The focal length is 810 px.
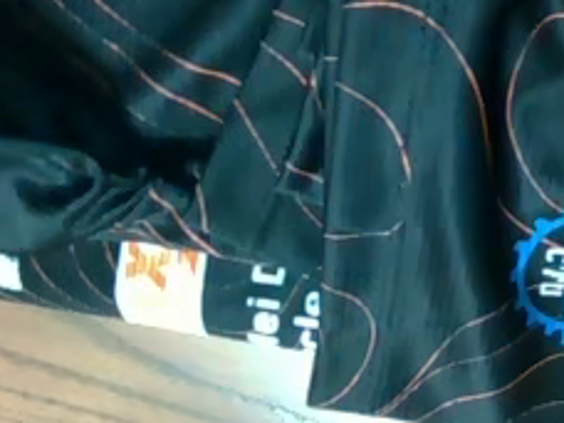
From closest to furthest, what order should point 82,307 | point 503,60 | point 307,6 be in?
point 503,60 → point 307,6 → point 82,307

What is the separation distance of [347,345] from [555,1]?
0.086 meters

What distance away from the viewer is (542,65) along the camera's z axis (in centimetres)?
14.6

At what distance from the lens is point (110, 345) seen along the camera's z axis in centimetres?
27.3

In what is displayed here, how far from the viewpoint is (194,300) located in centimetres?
23.7

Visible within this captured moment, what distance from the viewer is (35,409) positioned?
11.81 inches

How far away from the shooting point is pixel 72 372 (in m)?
0.285

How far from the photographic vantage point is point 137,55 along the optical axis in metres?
0.205

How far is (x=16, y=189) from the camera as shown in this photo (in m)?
0.217

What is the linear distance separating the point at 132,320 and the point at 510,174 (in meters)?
0.134

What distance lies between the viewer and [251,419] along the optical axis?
0.266m

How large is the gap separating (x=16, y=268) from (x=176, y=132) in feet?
0.246

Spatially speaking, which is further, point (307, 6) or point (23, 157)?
point (23, 157)

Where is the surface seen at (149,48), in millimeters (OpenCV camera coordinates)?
(-30, -39, 203)

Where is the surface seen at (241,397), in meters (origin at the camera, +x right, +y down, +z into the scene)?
(-0.012, 0.059, 0.263)

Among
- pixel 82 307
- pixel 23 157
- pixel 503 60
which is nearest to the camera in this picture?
pixel 503 60

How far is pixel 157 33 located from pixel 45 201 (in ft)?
0.167

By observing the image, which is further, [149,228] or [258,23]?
[149,228]

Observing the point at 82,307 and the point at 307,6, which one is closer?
the point at 307,6

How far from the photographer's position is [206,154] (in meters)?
0.206

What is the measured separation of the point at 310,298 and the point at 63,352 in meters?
0.101

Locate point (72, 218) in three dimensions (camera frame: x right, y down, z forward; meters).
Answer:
(-0.049, 0.002, 0.212)

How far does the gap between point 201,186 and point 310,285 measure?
4.1 centimetres
